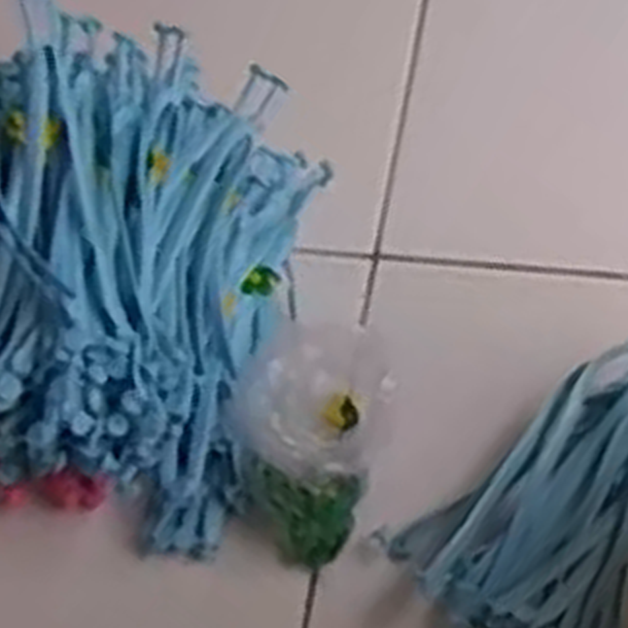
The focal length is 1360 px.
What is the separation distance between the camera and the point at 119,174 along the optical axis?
29.63 inches

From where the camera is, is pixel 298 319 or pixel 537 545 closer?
pixel 537 545

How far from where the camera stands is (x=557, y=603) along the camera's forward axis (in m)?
0.715

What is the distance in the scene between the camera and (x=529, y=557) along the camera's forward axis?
2.386 feet

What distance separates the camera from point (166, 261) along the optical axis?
763 millimetres

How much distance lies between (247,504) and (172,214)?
16.9 centimetres

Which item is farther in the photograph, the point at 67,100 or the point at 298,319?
the point at 298,319

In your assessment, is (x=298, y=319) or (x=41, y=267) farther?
(x=298, y=319)

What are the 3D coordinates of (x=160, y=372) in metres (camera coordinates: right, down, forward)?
(-0.082, 0.031, 0.739)

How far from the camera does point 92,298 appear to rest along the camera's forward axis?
0.717m

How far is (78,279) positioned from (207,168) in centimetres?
11.0

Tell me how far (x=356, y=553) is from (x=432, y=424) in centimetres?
8.6

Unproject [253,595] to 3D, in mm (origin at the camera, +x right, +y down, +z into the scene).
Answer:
(-35, 164, 792)

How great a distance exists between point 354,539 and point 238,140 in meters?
0.238

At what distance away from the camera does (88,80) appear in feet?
2.463

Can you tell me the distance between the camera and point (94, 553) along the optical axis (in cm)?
80.6

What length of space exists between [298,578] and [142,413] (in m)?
0.137

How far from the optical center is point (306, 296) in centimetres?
83.4

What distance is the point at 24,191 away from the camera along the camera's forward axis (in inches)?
28.94

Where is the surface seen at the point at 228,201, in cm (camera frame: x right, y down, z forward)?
(-4.8, -6.5, 79.0)

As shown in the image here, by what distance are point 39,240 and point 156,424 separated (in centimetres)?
11.4
